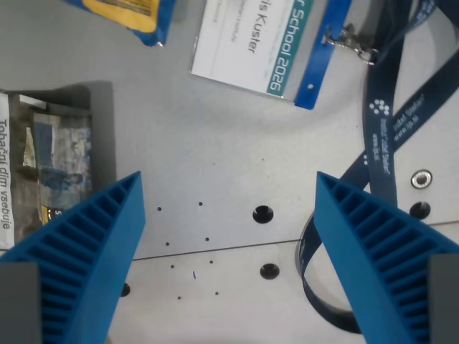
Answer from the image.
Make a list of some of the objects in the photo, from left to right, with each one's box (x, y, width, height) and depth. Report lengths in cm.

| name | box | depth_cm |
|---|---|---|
| dark blue lanyard | [299, 0, 160, 333] | 33.1 |
| dark blue lanyard | [362, 0, 51, 206] | 33.4 |
| dark blue lanyard | [376, 0, 62, 64] | 30.5 |

